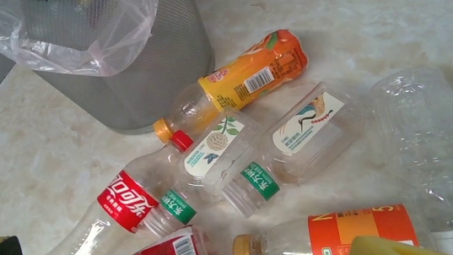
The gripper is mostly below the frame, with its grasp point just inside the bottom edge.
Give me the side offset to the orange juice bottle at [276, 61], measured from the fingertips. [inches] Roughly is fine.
Around 4 inches right.

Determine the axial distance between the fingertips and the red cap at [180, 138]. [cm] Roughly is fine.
Around 28 centimetres forward.

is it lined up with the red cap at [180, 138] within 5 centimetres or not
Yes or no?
No.

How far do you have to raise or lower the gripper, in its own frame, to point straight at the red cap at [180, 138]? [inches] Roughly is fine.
Move 4 inches down.

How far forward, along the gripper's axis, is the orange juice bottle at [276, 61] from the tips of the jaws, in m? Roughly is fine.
The orange juice bottle at [276, 61]: 0.31 metres.

